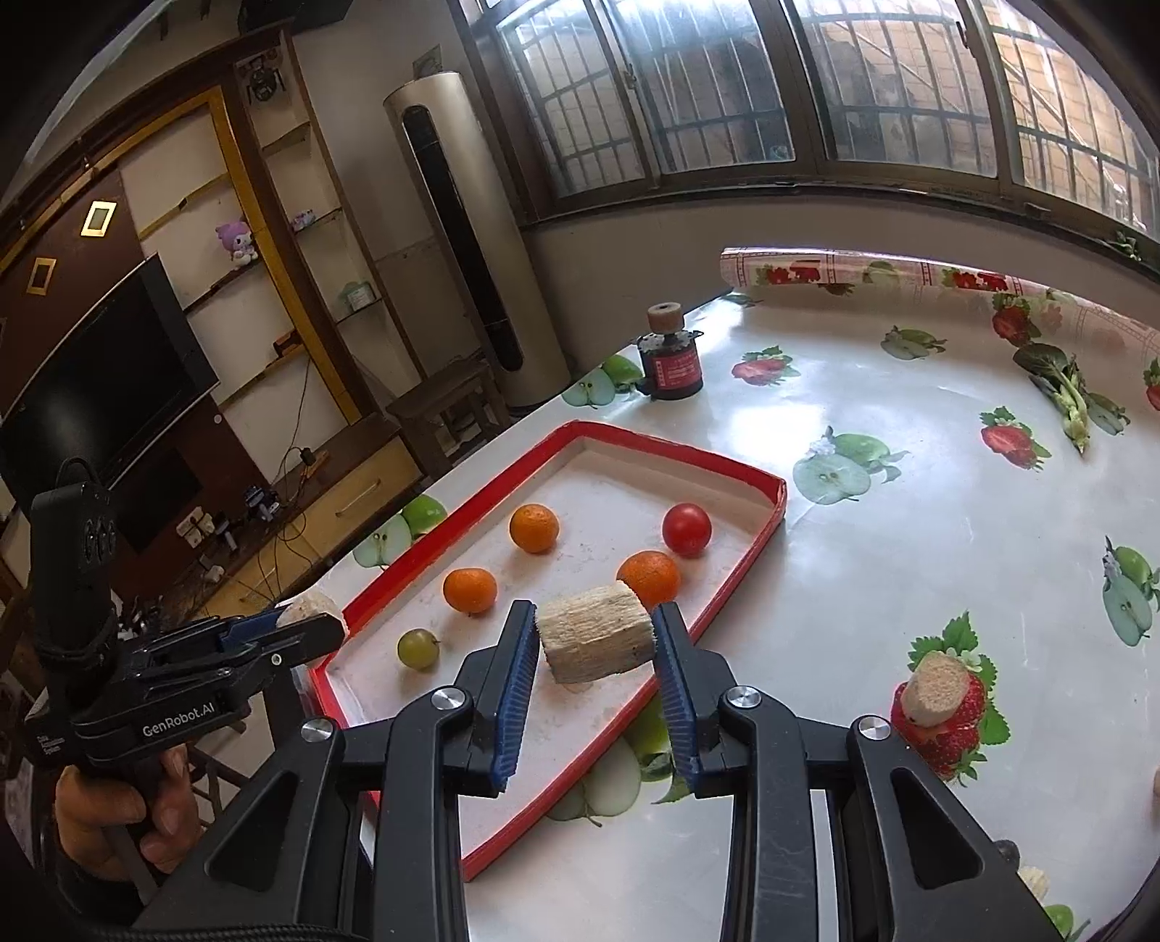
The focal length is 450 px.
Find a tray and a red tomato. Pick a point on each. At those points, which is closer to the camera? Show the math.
Tray: at (610, 482), depth ≈ 35.9 cm
Red tomato: at (686, 527), depth ≈ 26.7 cm
Compare the depths: 26.7 < 35.9
Closer to the camera: red tomato
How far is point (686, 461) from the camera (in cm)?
32.4
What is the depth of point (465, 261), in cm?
167.6
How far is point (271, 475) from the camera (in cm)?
169.9
